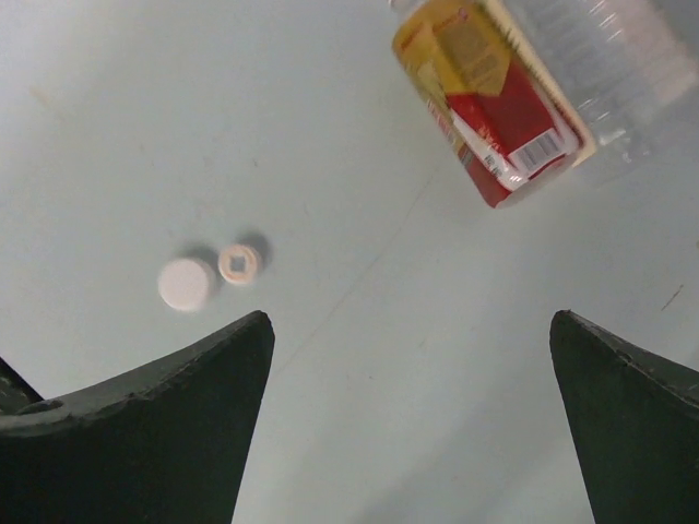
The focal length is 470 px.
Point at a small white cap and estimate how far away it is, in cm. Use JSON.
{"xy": [187, 275], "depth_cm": 34.7}
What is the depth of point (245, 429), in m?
0.126
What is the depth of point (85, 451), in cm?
6.7
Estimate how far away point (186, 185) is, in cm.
36.0
